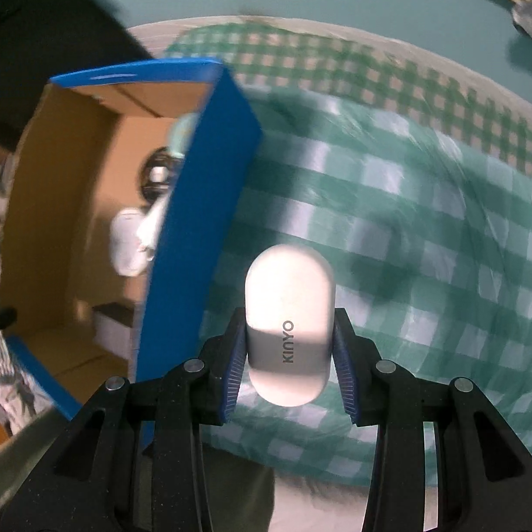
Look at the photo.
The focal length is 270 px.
> With the gripper camera fixed, should the green-and-white checked cloth @ (469, 270) be shifted right or left to centre it horizontally?
Left
> Would the robot find the white adapter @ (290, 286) too wide for its fingers, which open to 2.3 centimetres? Answer yes or no.
Yes
> quick one: does the white adapter move right or left to get to the green-and-white checked cloth @ (469, 270)?
Right
> When the white adapter is moved over to the green-and-white checked cloth @ (469, 270), does it end up farther from the camera or closer to it?
Farther
